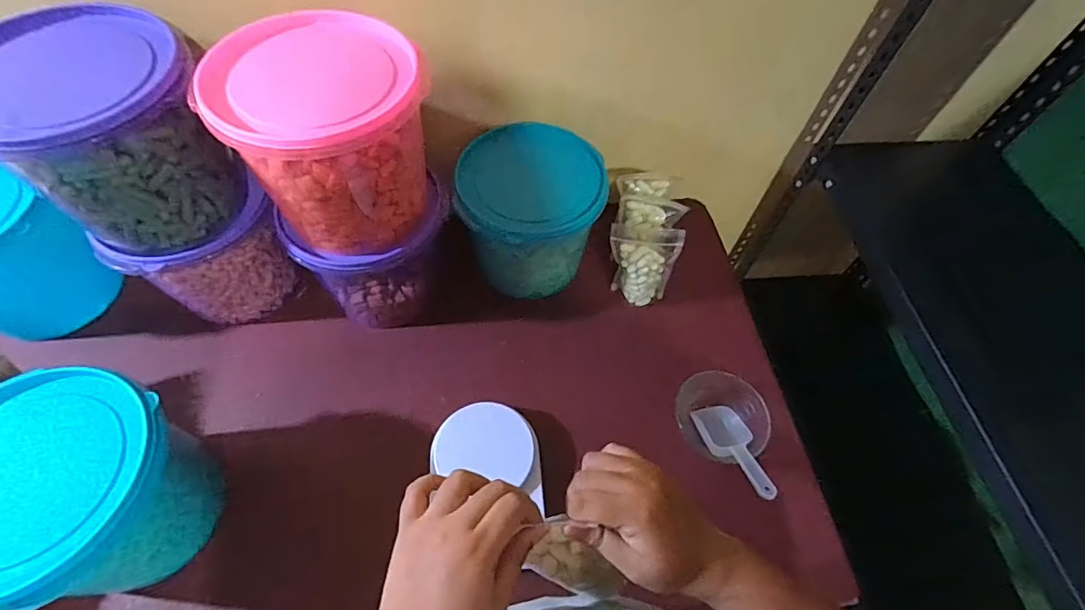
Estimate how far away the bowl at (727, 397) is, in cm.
64.2
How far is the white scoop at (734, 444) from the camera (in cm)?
61.5
